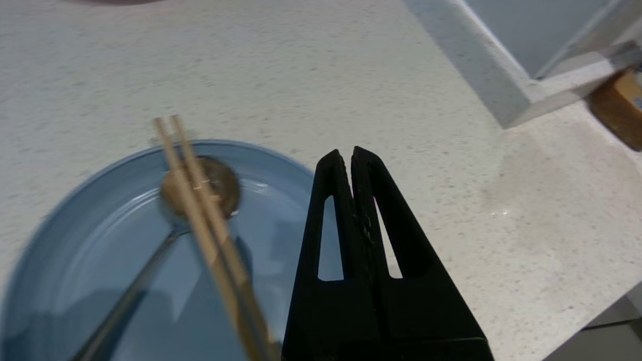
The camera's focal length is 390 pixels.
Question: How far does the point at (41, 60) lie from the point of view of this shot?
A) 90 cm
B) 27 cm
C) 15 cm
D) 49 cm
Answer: B) 27 cm

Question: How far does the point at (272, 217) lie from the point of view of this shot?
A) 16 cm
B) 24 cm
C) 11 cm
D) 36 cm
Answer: B) 24 cm

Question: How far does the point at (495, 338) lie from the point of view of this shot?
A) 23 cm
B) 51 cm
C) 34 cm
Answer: A) 23 cm

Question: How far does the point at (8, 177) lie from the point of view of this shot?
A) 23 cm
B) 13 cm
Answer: A) 23 cm

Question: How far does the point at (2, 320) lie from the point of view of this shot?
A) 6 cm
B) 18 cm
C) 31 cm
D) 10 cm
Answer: B) 18 cm

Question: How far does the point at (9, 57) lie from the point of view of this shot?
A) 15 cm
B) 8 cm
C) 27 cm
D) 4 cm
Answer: C) 27 cm

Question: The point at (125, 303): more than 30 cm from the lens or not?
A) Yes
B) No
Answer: B) No

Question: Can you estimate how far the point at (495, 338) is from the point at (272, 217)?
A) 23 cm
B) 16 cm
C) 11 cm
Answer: B) 16 cm

